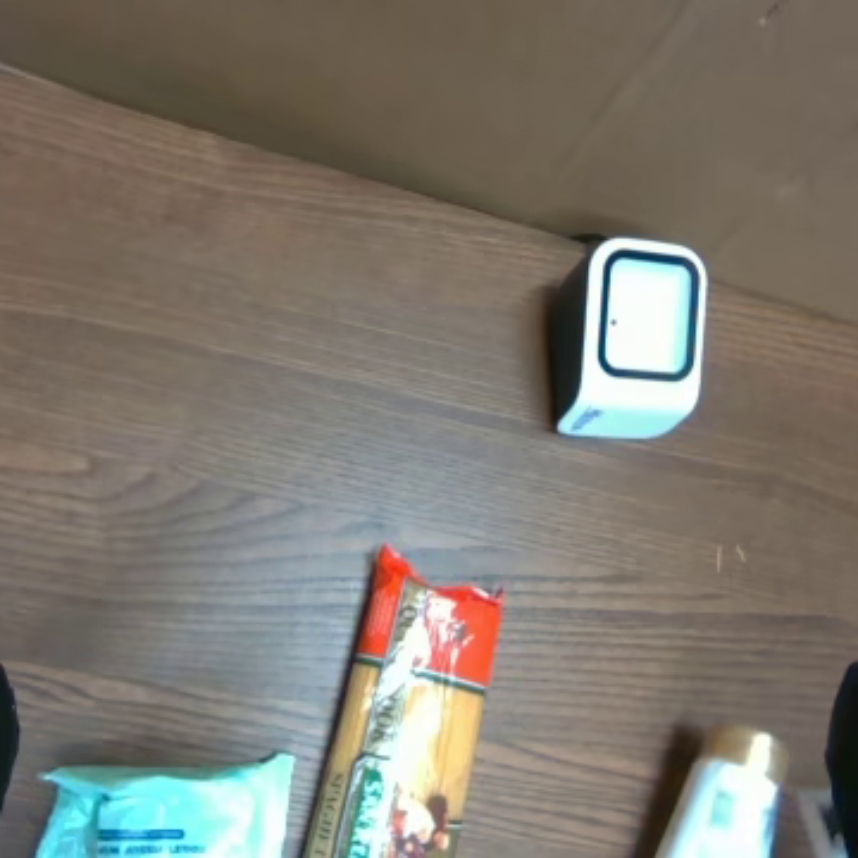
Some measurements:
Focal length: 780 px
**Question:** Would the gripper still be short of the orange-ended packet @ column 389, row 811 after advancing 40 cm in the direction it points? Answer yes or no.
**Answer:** No

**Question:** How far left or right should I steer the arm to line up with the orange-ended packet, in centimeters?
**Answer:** Left 1.3 cm

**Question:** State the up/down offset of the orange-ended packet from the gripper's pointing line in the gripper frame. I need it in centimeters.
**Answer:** Down 30.5 cm

